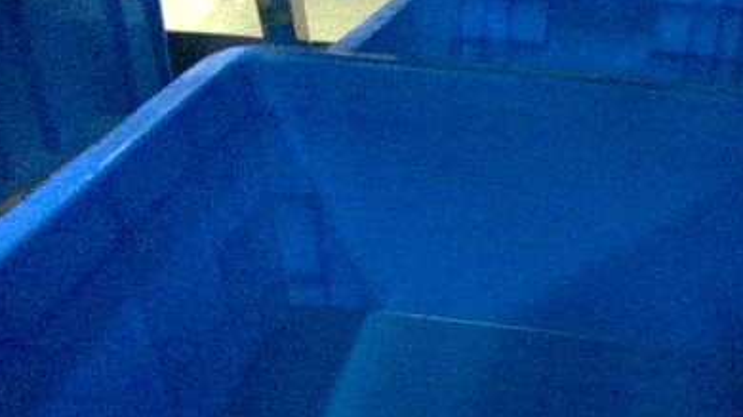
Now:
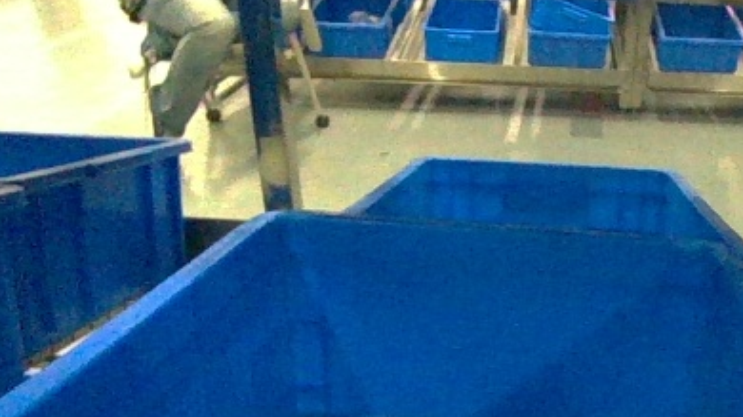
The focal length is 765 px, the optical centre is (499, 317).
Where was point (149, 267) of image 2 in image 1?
[129, 96]
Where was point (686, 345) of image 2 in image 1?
out of view
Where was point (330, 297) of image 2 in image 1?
[323, 165]
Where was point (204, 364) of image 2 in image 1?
[140, 281]
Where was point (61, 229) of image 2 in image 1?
[0, 53]
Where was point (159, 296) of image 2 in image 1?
[49, 198]
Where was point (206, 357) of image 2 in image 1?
[141, 271]
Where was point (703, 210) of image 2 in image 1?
out of view
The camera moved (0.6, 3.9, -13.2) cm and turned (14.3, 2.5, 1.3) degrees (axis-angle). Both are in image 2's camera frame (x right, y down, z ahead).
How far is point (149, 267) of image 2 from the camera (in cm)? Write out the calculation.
Same point in image 1: (129, 96)
Lens distortion: small
Corrected for the turn = (129, 96) rotated by (-14.3, -2.5, -1.3) degrees = (99, 299)
Parallax in x = 99 - 149 = -50 px
Pixels from centre = 99 - 499 = -400 px
Depth = (focal length * move right - pixels from centre * move ahead) / parallax = (765 * 0.6 - (-400) * (-13.2)) / (-50) = (459 - 5280) / (-50) = -4821 / (-50) = 96.4 cm
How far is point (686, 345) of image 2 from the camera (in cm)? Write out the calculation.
Same point in image 1: out of view, so can't triangulate
Estimated depth ~ 54.4 cm
